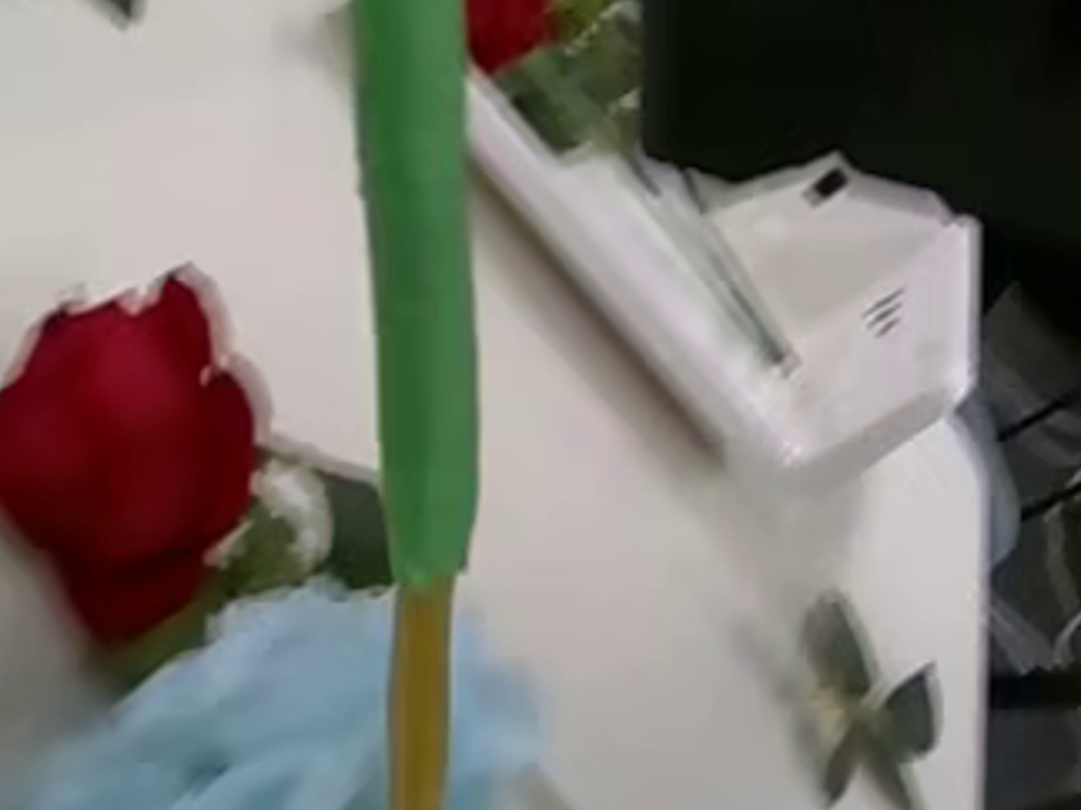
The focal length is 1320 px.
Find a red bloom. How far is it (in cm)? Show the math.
Position in the image: (125, 450)
Edge pixels: (54, 317), (193, 595)
Size in the image = sqrt((193 - 54)^2 + (595 - 317)^2) = 311 px
Real size: about 8.0 cm
Depth = focal length * real size / size in the image = 1320 * 8.0 / 311 = 34.0 cm
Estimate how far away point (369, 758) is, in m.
0.267
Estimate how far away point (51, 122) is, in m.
0.463
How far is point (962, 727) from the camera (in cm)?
68.7
